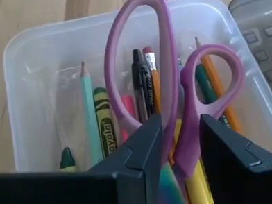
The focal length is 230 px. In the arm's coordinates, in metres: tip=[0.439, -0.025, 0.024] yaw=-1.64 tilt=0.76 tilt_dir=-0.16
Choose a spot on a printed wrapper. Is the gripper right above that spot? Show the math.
Printed wrapper: pixel (107, 126)
Spot straight below the gripper: (180, 122)
Offset right in the image ≈ -0.038 m
Offset up in the image ≈ 0.002 m
Image right, in the arm's axes = (cos(yaw), sin(yaw)) = (cos(-1.64), sin(-1.64)) = (-0.069, -0.998)
Image up, in the arm's axes = (-sin(yaw), cos(yaw)) = (0.998, -0.069)
Move = offset right · image right + offset up · image up = -0.038 · (-0.069, -0.998) + 0.002 · (0.998, -0.069) = (0.005, 0.038) m
Target = tip + move = (0.439, -0.025) + (0.005, 0.038) = (0.444, 0.013) m
Length of the move = √(0.005² + 0.038²) = 0.038 m
Lined up (within 0.02 m)? 0.038 ≥ 0.02, so no
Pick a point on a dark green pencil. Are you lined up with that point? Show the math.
Dark green pencil: pixel (203, 84)
Spot straight below the gripper: (180, 122)
Offset right in the image ≈ 0.018 m
Offset up in the image ≈ 0.028 m
Image right, in the arm's axes = (cos(yaw), sin(yaw)) = (cos(-1.64), sin(-1.64)) = (-0.069, -0.998)
Image up, in the arm's axes = (-sin(yaw), cos(yaw)) = (0.998, -0.069)
Move = offset right · image right + offset up · image up = 0.018 · (-0.069, -0.998) + 0.028 · (0.998, -0.069) = (0.027, -0.020) m
Target = tip + move = (0.439, -0.025) + (0.027, -0.020) = (0.466, -0.045) m
Length of the move = √(0.027² + (-0.020)²) = 0.034 m
Lined up (within 0.02 m)? 0.034 ≥ 0.02, so no
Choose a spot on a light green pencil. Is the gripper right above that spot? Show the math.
Light green pencil: pixel (89, 107)
Spot straight below the gripper: (180, 122)
Offset right in the image ≈ -0.049 m
Offset up in the image ≈ 0.013 m
Image right, in the arm's axes = (cos(yaw), sin(yaw)) = (cos(-1.64), sin(-1.64)) = (-0.069, -0.998)
Image up, in the arm's axes = (-sin(yaw), cos(yaw)) = (0.998, -0.069)
Move = offset right · image right + offset up · image up = -0.049 · (-0.069, -0.998) + 0.013 · (0.998, -0.069) = (0.016, 0.048) m
Target = tip + move = (0.439, -0.025) + (0.016, 0.048) = (0.455, 0.023) m
Length of the move = √(0.016² + 0.048²) = 0.051 m
Lined up (within 0.02 m)? 0.051 ≥ 0.02, so no
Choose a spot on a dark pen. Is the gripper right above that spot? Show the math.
Dark pen: pixel (139, 80)
Spot straight below the gripper: (180, 122)
Offset right in the image ≈ -0.021 m
Offset up in the image ≈ 0.029 m
Image right, in the arm's axes = (cos(yaw), sin(yaw)) = (cos(-1.64), sin(-1.64)) = (-0.069, -0.998)
Image up, in the arm's axes = (-sin(yaw), cos(yaw)) = (0.998, -0.069)
Move = offset right · image right + offset up · image up = -0.021 · (-0.069, -0.998) + 0.029 · (0.998, -0.069) = (0.030, 0.019) m
Target = tip + move = (0.439, -0.025) + (0.030, 0.019) = (0.469, -0.006) m
Length of the move = √(0.030² + 0.019²) = 0.036 m
Lined up (within 0.02 m)? 0.036 ≥ 0.02, so no
